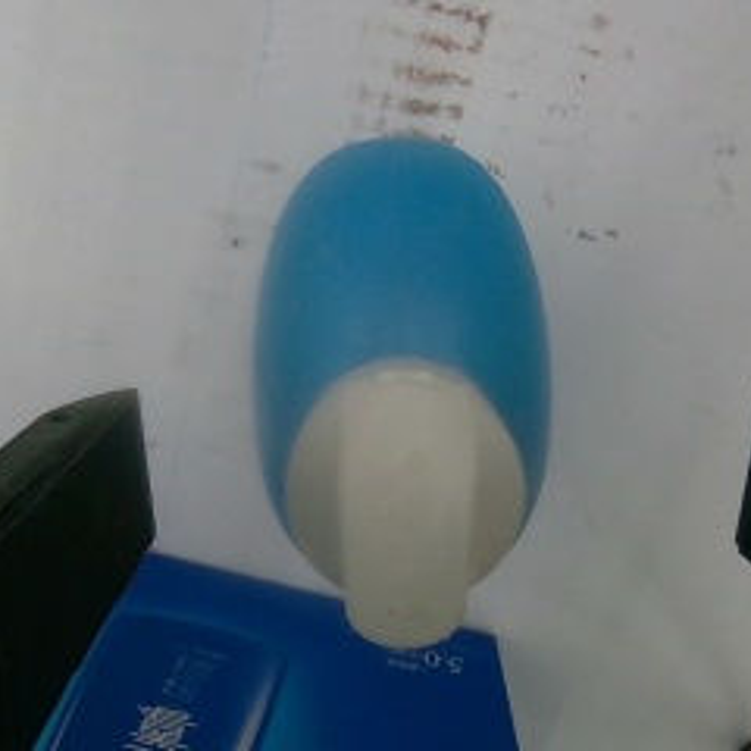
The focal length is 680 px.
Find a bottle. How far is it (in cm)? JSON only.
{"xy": [402, 320], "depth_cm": 10.4}
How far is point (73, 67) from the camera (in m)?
0.256
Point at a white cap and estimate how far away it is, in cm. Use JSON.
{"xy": [405, 464], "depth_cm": 8.6}
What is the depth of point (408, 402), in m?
0.090
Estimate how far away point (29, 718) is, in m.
0.069
